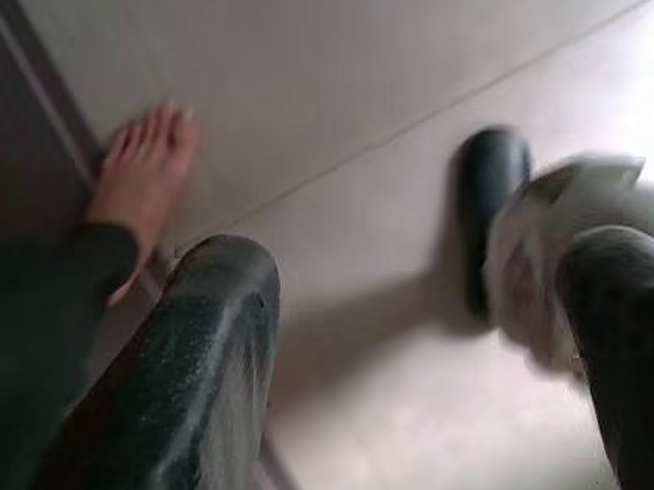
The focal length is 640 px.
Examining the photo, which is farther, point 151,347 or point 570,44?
point 570,44

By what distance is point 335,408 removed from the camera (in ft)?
2.157

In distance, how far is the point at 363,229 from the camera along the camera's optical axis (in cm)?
62.2

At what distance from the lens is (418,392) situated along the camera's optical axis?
0.644m

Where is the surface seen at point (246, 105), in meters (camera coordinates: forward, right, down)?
(0.614, -0.076, -0.136)

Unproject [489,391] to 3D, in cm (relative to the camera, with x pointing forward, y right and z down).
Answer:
(63.3, 16.8, 15.1)

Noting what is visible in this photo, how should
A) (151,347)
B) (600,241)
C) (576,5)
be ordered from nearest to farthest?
(151,347), (600,241), (576,5)

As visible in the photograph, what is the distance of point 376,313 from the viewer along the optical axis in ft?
2.083

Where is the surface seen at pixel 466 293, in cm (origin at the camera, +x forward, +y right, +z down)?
(61.9, 14.1, 4.9)

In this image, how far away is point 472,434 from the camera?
644 millimetres

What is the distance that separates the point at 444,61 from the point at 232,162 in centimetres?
22.8

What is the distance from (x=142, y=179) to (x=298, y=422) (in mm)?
293

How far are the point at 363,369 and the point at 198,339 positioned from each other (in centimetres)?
59.2

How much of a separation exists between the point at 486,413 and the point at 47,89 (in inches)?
21.57

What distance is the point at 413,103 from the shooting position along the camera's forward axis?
0.593 meters

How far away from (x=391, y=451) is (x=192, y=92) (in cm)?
41.9

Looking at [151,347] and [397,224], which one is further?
[397,224]

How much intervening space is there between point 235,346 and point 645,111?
60.2 centimetres

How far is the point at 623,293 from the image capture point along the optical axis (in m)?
0.078

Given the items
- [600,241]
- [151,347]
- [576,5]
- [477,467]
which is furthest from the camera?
[477,467]

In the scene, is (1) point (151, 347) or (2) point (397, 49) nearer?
(1) point (151, 347)

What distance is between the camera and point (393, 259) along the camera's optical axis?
62.2cm

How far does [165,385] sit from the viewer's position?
6.3cm
